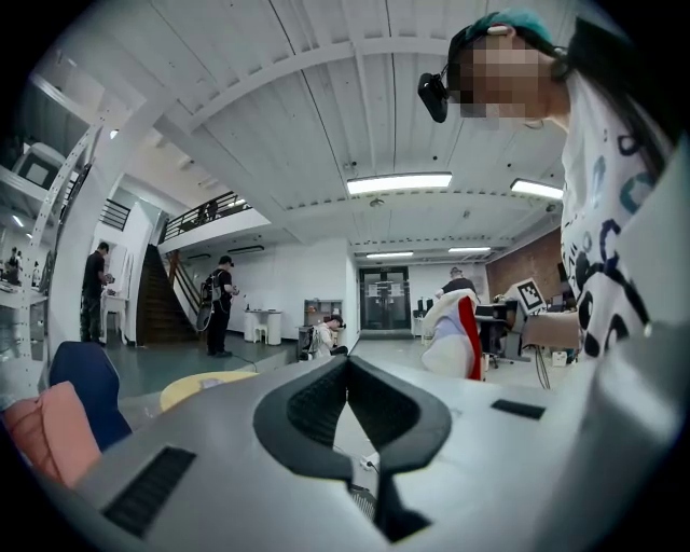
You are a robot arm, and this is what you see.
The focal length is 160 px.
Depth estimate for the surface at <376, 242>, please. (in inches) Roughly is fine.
174
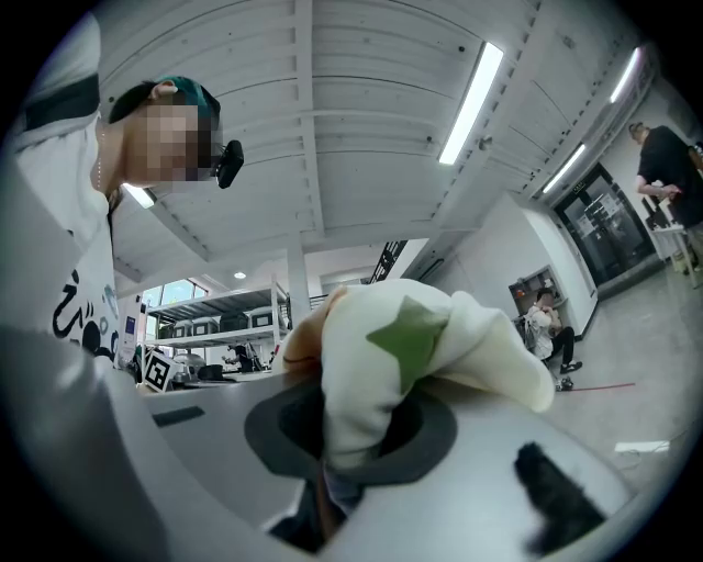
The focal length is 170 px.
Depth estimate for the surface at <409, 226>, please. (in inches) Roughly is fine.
109
